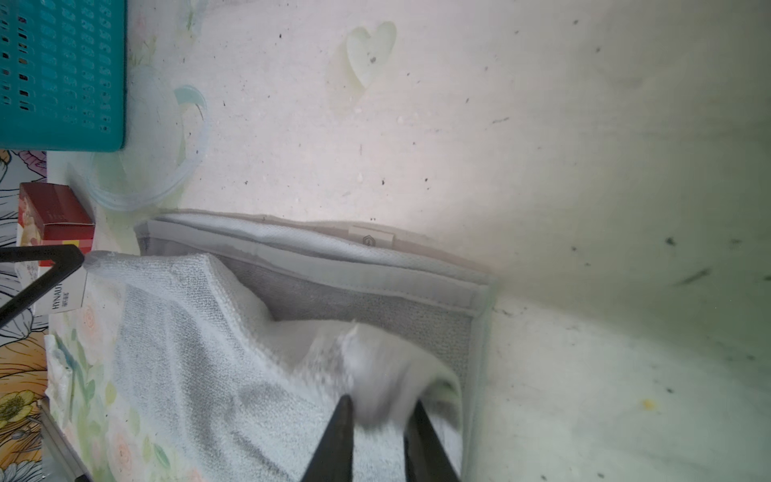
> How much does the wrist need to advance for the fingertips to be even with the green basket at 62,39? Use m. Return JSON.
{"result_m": 0.244}
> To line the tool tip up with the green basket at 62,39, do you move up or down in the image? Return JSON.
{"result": "up"}
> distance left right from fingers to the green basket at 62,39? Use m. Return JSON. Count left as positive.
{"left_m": 0.281}
